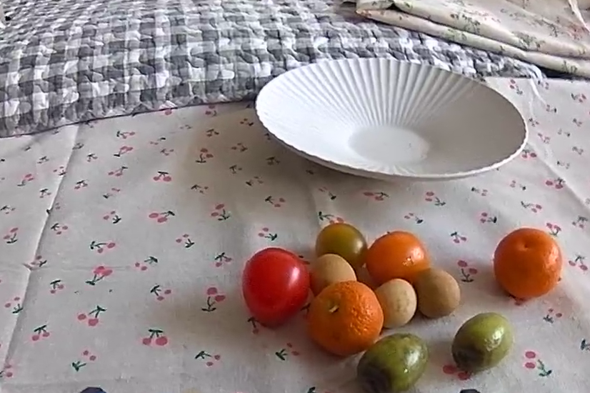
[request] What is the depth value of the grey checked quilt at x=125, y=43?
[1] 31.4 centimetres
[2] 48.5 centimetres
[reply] [2]
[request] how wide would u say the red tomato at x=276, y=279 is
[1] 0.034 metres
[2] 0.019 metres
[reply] [1]
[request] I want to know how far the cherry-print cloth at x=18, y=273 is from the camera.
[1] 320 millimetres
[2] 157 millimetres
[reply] [1]
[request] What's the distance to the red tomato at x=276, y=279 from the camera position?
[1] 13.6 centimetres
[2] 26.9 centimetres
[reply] [2]
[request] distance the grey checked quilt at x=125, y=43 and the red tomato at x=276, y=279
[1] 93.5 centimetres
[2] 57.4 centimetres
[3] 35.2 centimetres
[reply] [3]
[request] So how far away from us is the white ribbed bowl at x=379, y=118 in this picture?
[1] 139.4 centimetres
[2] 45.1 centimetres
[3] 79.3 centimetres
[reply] [2]
